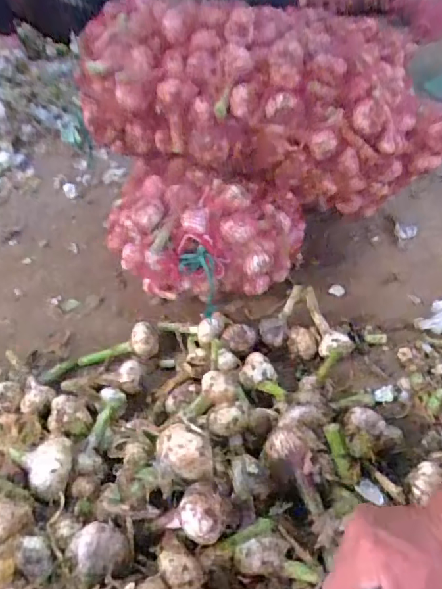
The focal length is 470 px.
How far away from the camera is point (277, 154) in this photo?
0.802m

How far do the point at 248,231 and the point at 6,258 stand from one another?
55.8 centimetres

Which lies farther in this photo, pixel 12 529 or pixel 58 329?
pixel 58 329

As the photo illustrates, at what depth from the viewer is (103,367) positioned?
2.553ft

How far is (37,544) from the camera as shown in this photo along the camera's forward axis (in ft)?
1.339

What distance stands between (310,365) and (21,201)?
887mm

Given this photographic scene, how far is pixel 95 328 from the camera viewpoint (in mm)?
863

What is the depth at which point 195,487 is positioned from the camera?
0.410 meters

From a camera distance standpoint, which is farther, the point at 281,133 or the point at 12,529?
the point at 281,133

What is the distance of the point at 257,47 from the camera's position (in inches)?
31.73

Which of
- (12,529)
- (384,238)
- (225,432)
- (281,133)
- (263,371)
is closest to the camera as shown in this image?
(12,529)

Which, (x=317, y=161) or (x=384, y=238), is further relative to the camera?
(x=384, y=238)

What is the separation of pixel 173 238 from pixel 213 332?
0.572 feet

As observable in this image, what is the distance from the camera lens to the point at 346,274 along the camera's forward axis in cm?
92.0

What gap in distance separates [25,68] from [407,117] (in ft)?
4.220

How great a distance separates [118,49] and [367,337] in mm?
640

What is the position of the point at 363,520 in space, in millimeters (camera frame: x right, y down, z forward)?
(109, 174, 363)

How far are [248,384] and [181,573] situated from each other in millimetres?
331

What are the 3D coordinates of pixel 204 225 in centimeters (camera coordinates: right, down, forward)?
(-2.8, -11.6, 79.3)

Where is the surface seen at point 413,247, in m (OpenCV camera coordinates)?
(0.401, -0.098, 0.987)

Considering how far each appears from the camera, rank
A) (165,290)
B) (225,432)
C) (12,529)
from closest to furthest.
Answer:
1. (12,529)
2. (225,432)
3. (165,290)

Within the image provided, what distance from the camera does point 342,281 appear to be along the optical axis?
0.908m

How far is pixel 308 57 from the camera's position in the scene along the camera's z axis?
2.547ft
